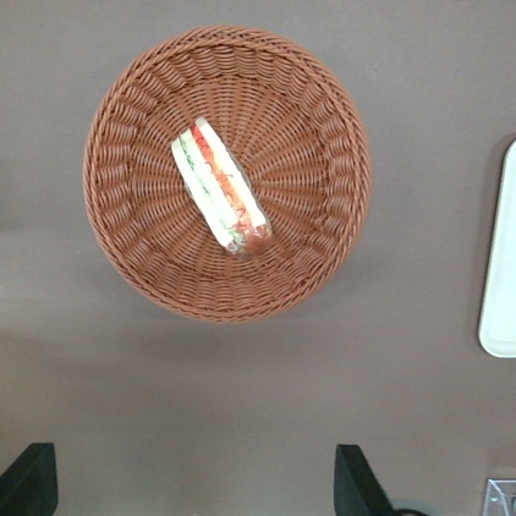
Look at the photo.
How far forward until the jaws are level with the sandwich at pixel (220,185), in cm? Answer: 30.5 centimeters
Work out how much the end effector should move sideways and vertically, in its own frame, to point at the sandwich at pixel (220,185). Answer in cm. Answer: 0.1 centimeters to the right and 11.1 centimeters up
